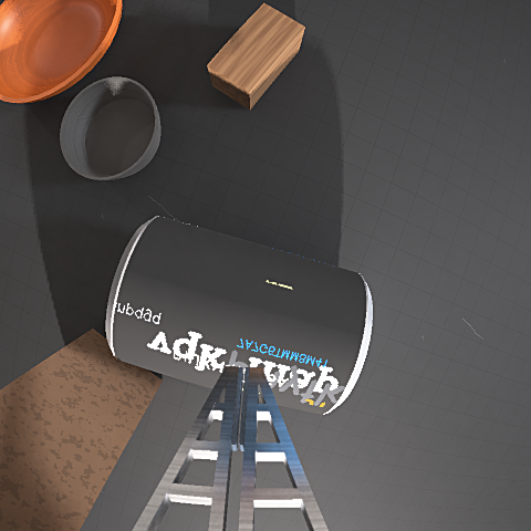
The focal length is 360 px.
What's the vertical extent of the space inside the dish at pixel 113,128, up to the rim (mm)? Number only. 23
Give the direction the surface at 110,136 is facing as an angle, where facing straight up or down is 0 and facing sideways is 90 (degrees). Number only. 0
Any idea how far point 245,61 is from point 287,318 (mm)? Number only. 132
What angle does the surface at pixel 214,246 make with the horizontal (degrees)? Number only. 60
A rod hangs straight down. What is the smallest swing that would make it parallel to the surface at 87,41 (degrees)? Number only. 89
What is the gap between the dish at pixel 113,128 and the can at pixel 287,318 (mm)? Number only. 32
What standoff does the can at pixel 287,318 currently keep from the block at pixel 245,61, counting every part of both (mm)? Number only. 74
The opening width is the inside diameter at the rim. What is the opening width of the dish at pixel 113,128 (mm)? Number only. 57
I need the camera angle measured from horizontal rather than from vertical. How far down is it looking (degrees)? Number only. 84
